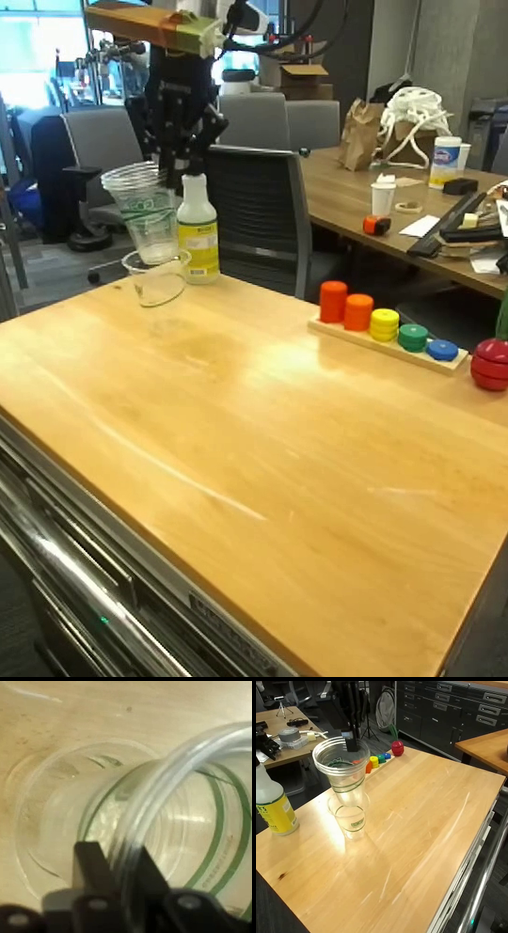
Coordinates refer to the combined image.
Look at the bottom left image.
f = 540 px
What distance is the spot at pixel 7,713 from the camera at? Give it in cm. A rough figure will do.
About 35 cm
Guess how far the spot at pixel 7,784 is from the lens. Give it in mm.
About 361 mm
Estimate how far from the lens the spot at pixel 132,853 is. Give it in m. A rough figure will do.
About 0.17 m
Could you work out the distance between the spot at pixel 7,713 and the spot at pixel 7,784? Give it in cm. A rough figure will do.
About 5 cm
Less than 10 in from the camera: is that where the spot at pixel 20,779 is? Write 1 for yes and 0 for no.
0
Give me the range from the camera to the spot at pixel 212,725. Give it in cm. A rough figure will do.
About 41 cm
